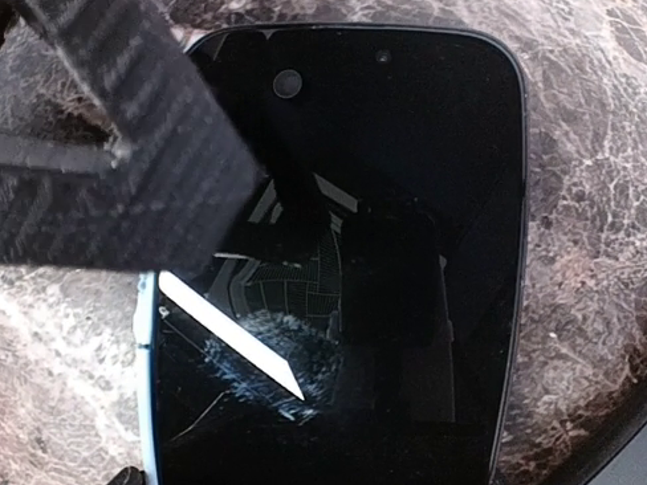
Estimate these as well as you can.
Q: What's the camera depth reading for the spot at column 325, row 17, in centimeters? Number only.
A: 11.1
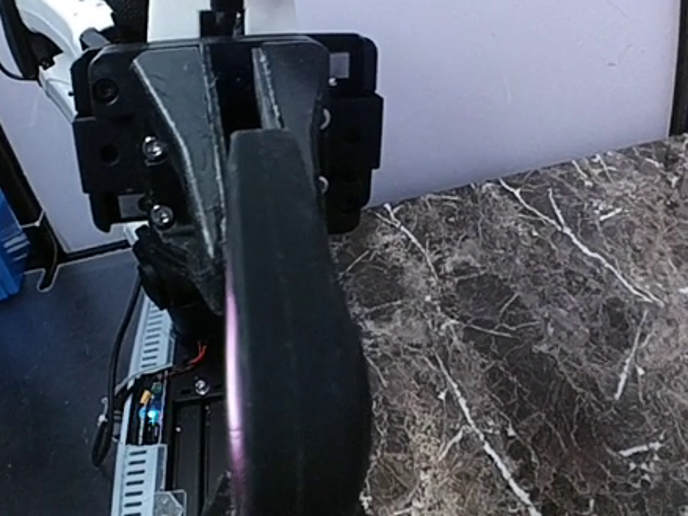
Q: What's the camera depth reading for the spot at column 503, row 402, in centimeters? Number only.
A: 44.9
